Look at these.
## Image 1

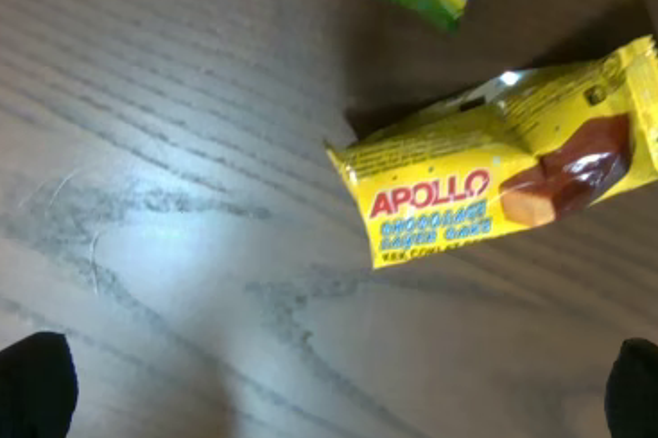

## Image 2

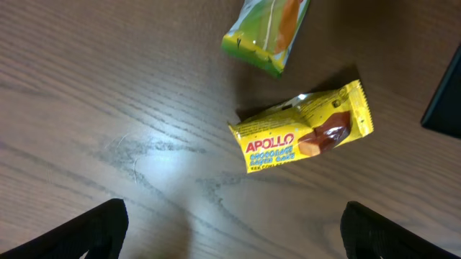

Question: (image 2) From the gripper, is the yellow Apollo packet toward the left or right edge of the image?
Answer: right

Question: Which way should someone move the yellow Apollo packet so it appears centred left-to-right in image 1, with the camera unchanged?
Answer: left

